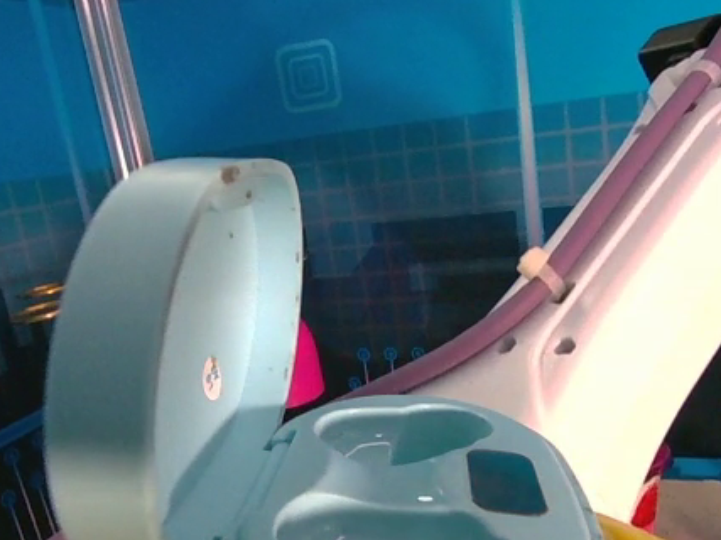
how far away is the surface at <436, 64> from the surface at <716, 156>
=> Around 57.3 centimeters, point to point.
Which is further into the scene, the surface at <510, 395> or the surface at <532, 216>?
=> Farther: the surface at <532, 216>
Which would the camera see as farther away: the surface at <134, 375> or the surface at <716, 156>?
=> Farther: the surface at <716, 156>
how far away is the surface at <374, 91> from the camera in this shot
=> Roughly 76.2 centimeters.
